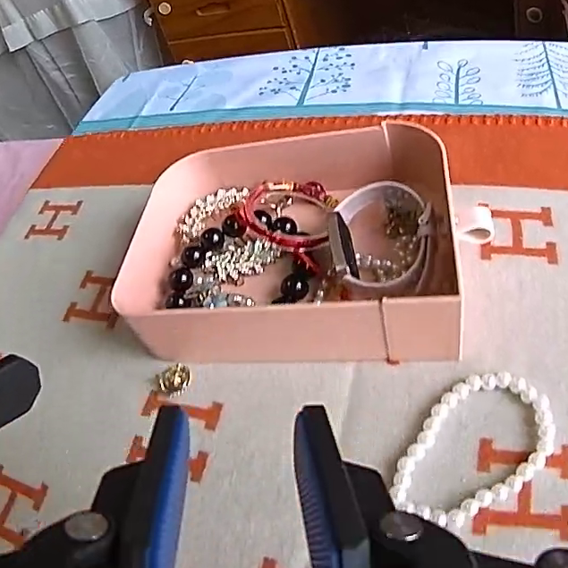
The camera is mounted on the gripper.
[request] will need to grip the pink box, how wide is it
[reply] 17.6 centimeters.
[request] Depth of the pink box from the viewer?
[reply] 23.8 centimeters.
